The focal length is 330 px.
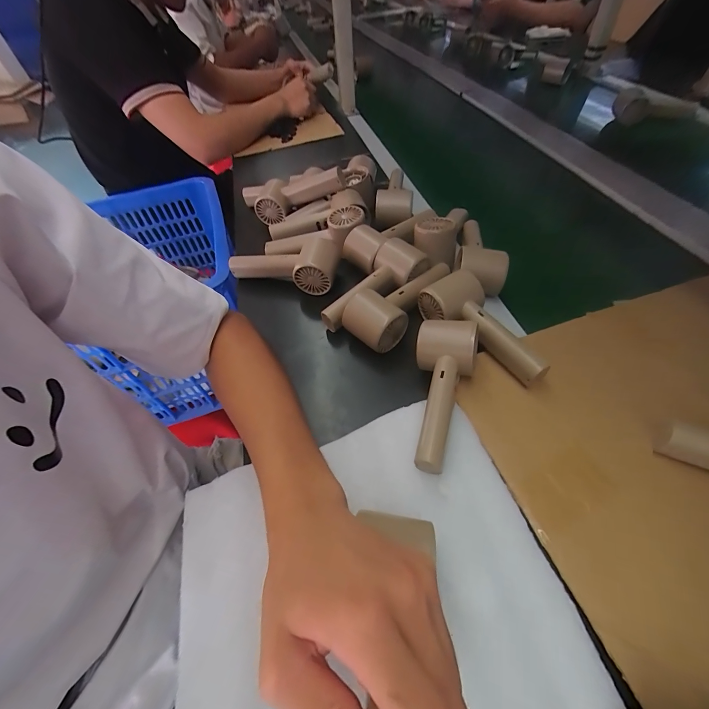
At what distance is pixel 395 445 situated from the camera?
31.9cm

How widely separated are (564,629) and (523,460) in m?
0.117

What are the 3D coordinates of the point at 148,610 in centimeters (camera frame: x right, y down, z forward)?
(-19.4, 24.2, 31.2)

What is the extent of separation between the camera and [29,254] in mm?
193

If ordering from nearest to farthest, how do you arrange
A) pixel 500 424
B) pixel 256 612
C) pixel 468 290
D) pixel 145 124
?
1. pixel 256 612
2. pixel 500 424
3. pixel 468 290
4. pixel 145 124

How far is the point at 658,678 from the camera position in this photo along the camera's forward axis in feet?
0.681

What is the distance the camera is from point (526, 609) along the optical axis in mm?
235

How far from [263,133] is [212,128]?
0.418ft

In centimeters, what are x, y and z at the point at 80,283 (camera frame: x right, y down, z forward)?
(-17.6, -4.6, 21.1)

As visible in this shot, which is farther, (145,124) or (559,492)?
(145,124)

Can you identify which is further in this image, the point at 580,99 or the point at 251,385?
the point at 580,99

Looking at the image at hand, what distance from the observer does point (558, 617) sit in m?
0.230

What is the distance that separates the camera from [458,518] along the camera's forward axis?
11.03 inches

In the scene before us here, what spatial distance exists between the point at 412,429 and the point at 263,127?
858 millimetres

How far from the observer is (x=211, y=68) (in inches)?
37.56

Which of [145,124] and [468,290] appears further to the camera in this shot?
[145,124]

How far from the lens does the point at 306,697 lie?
0.444 feet

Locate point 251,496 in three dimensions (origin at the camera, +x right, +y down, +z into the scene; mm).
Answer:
(-93, 128, 299)

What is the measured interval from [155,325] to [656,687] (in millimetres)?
413

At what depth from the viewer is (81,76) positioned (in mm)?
664

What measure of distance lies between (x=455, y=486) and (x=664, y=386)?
23.6 cm

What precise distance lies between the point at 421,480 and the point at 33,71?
1.021m

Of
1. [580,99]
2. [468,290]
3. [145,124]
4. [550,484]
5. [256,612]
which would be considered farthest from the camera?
[580,99]
